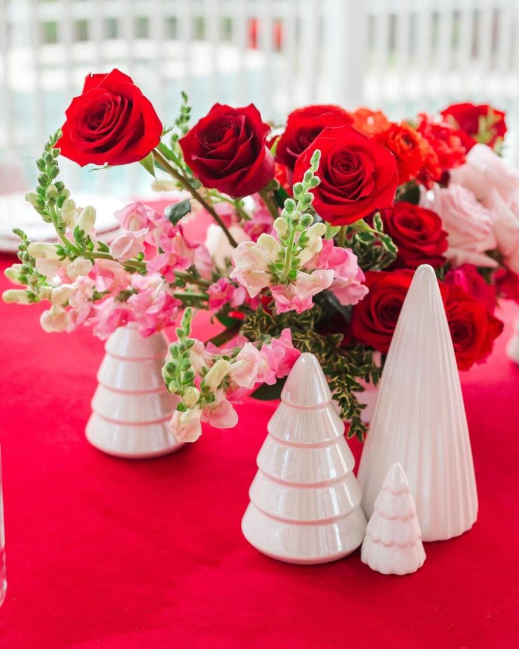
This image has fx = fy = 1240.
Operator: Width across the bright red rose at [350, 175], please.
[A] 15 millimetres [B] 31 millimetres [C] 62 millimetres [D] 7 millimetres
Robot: C
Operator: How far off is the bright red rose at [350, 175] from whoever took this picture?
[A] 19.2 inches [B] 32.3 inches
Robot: B
